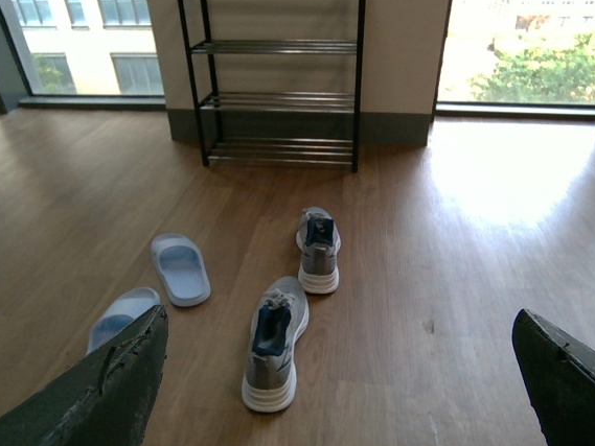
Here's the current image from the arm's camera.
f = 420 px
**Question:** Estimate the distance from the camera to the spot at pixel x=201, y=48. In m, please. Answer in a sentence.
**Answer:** The image puts the spot at pixel x=201, y=48 at a depth of 1.29m.

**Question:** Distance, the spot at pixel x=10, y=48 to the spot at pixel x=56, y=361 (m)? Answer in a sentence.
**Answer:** The distance of the spot at pixel x=10, y=48 from the spot at pixel x=56, y=361 is about 1.81m.

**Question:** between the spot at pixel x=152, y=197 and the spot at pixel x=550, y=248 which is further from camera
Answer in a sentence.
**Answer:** Between the spot at pixel x=550, y=248 and the spot at pixel x=152, y=197, the one that lies farther from the camera is the spot at pixel x=152, y=197.

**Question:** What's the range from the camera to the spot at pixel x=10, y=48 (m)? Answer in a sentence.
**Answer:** The spot at pixel x=10, y=48 has a depth from the camera of 1.92m.

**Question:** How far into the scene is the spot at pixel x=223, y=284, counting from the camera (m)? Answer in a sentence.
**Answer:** The image puts the spot at pixel x=223, y=284 at a depth of 0.90m.

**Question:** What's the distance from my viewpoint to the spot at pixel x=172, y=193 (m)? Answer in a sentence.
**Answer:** The camera's distance to the spot at pixel x=172, y=193 comes out to 1.27m.

